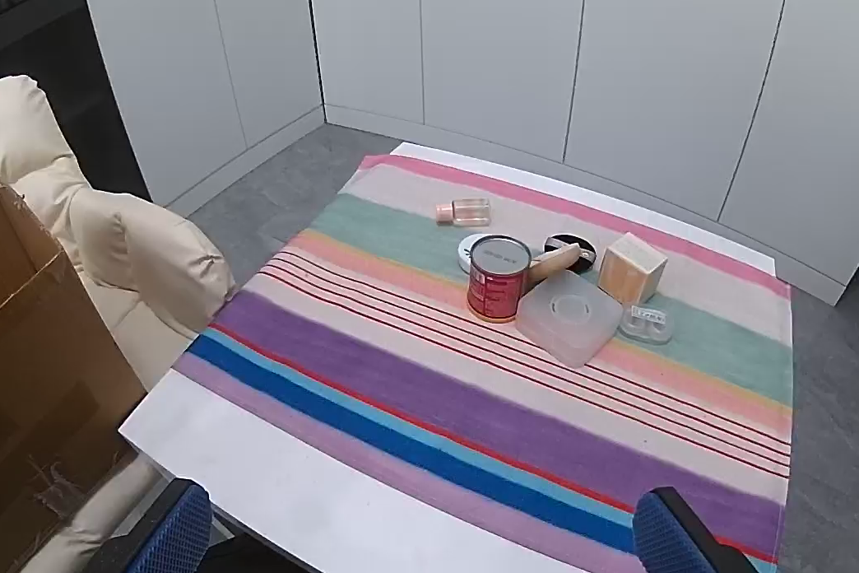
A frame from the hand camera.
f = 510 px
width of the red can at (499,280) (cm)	5
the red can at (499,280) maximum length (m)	0.08
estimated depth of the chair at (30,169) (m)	0.53
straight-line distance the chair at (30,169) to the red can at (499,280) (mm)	652
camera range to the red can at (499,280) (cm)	43
